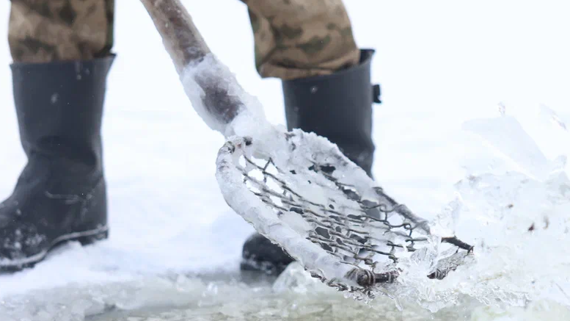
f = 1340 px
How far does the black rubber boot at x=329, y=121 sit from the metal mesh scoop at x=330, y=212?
1.2ft

